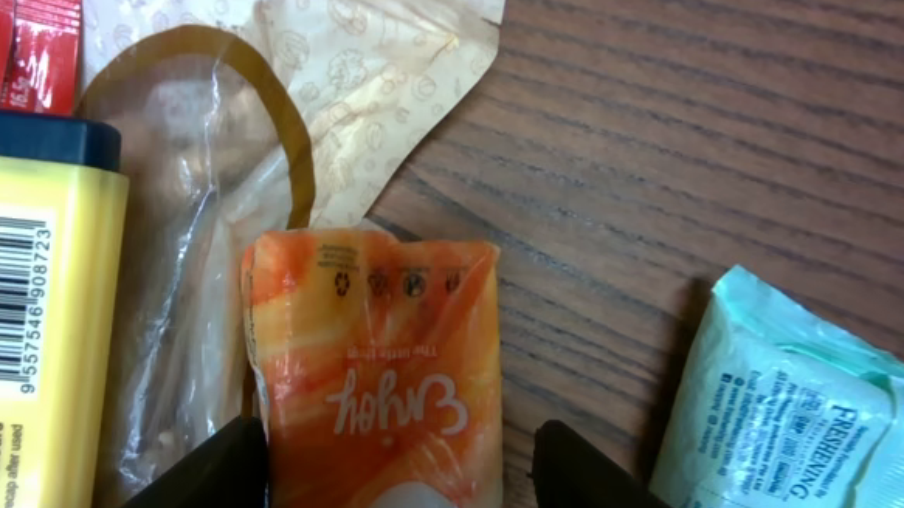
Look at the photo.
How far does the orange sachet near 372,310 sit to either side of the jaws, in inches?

left: 0.2

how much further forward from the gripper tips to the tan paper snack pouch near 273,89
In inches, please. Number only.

1.2

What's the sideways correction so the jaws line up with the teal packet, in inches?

right: 2.9

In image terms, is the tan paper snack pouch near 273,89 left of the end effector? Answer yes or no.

yes

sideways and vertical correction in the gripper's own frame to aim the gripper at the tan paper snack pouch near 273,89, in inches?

left: 1.0 and up: 2.4

